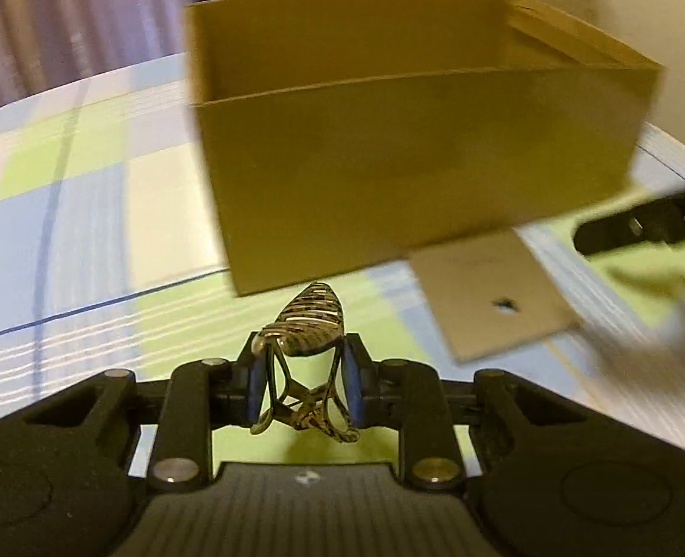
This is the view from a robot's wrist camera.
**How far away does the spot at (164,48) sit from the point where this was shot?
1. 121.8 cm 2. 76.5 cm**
1

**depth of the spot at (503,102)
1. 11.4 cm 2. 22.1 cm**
2

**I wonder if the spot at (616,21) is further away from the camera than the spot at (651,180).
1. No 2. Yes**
2

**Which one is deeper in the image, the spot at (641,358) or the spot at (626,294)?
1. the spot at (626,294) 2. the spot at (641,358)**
1

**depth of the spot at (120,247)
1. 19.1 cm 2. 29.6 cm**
2

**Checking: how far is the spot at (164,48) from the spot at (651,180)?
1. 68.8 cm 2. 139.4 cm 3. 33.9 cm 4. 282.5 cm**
2

